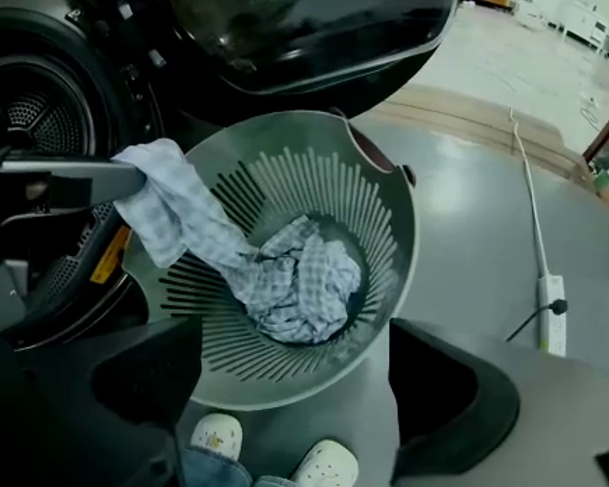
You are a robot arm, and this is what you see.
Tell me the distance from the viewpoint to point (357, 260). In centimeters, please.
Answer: Roughly 43.9 cm.
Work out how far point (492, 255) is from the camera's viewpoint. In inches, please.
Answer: Roughly 15.3 in.
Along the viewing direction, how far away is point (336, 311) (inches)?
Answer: Roughly 15.6 in.
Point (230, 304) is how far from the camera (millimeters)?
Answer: Roughly 425 mm.
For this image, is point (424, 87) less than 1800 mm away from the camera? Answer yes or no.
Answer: Yes.
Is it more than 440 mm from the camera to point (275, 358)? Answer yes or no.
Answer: No.
